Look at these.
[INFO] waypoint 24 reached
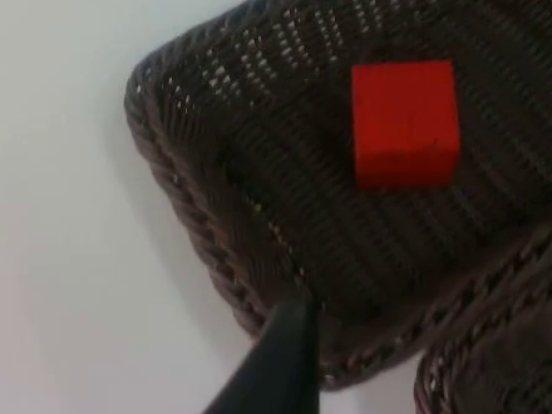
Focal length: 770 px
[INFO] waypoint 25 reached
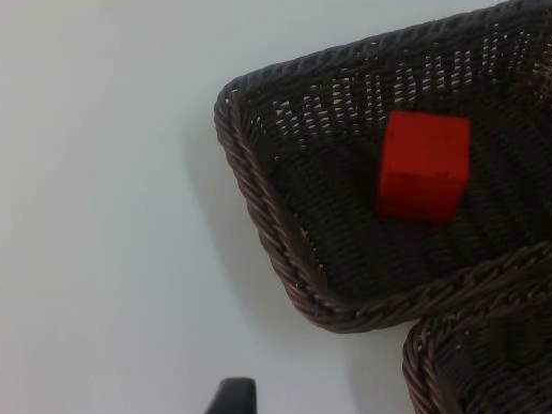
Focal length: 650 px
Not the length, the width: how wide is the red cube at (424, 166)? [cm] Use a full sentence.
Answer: The estimated width of the red cube at (424, 166) is 5.1 centimetres.
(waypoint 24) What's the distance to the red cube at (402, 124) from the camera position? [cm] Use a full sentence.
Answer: Relative to the camera, the red cube at (402, 124) sits at a depth of 36.4 centimetres.
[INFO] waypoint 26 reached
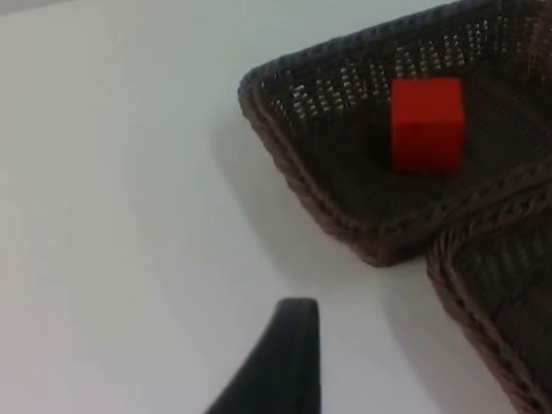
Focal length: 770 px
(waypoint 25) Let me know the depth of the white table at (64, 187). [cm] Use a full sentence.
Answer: The white table at (64, 187) has a depth from the camera of 46.5 centimetres.
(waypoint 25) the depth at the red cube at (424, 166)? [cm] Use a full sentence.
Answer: The red cube at (424, 166) is at a depth of 39.5 centimetres.
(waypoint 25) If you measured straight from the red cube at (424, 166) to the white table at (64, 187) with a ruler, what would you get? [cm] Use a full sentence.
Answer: The white table at (64, 187) lies at a distance from the red cube at (424, 166) of about 24.8 centimetres.
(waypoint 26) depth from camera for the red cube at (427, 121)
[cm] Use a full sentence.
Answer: The distance from the camera to the red cube at (427, 121) comes out to 52.2 centimetres.
